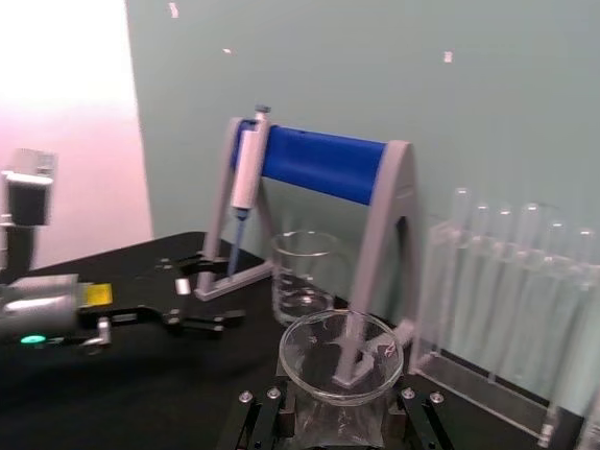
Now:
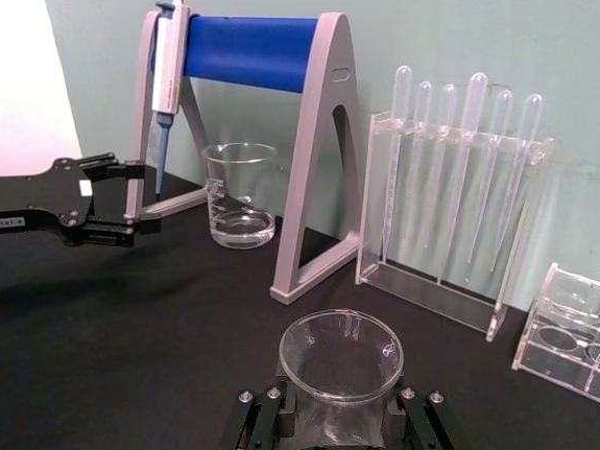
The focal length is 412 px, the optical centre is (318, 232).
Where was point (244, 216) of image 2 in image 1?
[305, 297]
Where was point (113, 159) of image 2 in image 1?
[201, 256]
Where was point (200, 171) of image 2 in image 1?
[263, 246]
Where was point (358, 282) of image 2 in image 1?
[412, 372]
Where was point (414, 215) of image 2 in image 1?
[467, 312]
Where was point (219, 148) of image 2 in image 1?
[285, 236]
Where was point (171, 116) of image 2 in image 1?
[247, 210]
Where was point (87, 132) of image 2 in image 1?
[158, 198]
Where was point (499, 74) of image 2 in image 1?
[550, 197]
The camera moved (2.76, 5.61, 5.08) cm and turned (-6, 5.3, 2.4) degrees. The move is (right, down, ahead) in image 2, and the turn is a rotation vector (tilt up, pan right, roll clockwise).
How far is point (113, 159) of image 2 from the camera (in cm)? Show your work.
Match in image 1: (201, 256)
Lens distortion: small
Without the rotation = (201, 256) rotated by (6, -5.3, -2.4) degrees = (159, 219)
Parallax in y = 219 - 159 = 60 px
Pixels from centre = 219 - 232 = -13 px
Depth = (focal length · move down - pixels from centre · move ahead) / parallax = (412 · 5.61 - (-13) · 5.08) / 60 = (2311.32 - (-66.04)) / 60 = 2377.36 / 60 = 39.6 cm
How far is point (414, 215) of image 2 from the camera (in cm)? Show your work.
Match in image 1: (467, 312)
Lens distortion: small
Without the rotation = (467, 312) rotated by (6, -5.3, -2.4) degrees = (426, 261)
Parallax in y = 261 - 215 = 46 px
Pixels from centre = 261 - 232 = 29 px
Depth = (focal length · move down - pixels from centre · move ahead) / parallax = (412 · 5.61 - 29 · 5.08) / 46 = (2311.32 - 147.32) / 46 = 2164 / 46 = 47.0 cm
